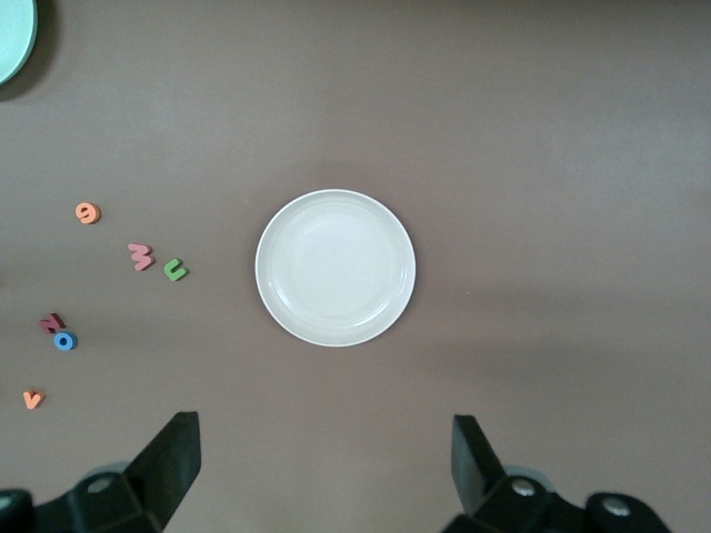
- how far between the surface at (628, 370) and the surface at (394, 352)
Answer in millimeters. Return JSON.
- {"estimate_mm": 315}
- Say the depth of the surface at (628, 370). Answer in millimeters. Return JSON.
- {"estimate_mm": 573}
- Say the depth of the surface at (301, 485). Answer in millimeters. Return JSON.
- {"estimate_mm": 613}
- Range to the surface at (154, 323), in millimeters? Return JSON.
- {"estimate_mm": 574}
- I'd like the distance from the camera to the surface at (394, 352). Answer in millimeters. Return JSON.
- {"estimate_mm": 575}
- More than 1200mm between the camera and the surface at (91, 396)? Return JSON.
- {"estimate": false}
